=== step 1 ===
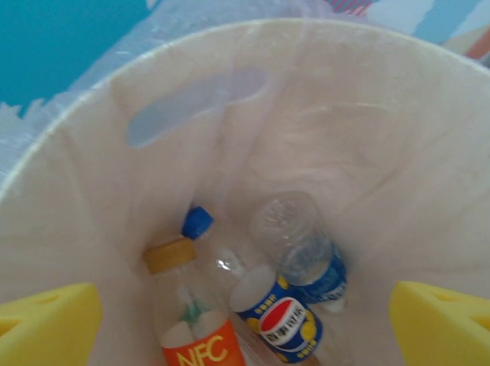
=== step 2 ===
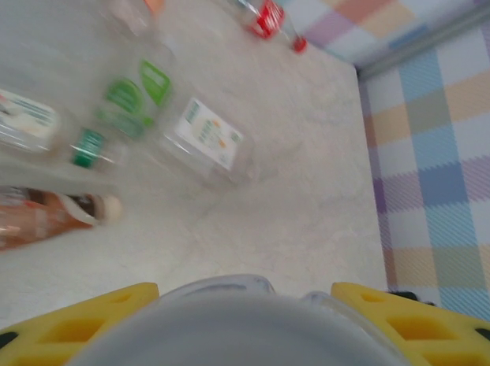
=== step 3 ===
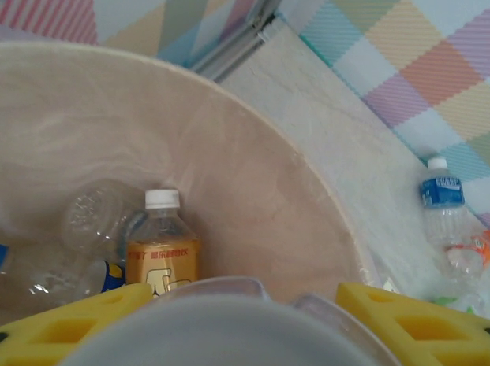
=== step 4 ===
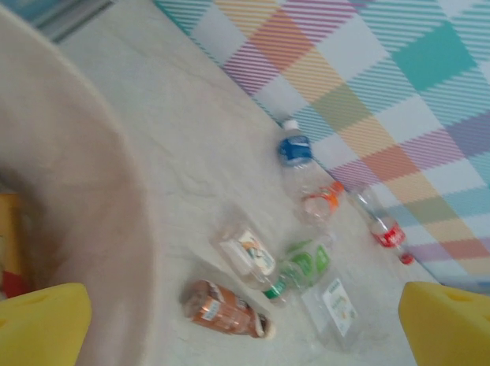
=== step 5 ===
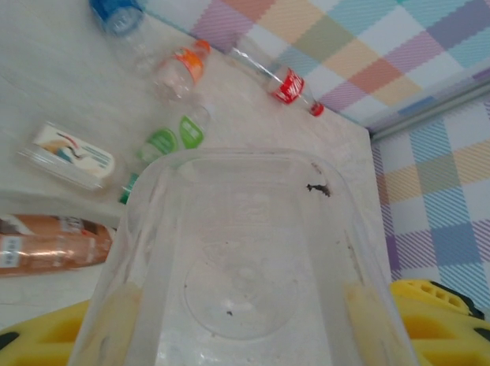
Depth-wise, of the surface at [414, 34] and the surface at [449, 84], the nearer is the surface at [414, 34].
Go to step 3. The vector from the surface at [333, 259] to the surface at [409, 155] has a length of 53 cm.
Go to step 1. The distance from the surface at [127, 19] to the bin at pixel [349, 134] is 15 cm.
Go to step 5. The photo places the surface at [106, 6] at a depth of 41 cm.
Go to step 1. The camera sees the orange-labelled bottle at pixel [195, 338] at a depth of 23 cm.
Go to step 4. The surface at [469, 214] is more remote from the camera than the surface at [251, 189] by 11 cm.
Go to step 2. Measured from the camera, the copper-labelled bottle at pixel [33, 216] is 26 cm away.
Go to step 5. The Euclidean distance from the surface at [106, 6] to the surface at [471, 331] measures 50 cm.
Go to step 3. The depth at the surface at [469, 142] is 55 cm.
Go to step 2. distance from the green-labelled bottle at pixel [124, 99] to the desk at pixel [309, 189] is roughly 37 cm
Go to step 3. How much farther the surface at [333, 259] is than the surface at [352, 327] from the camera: 9 cm.
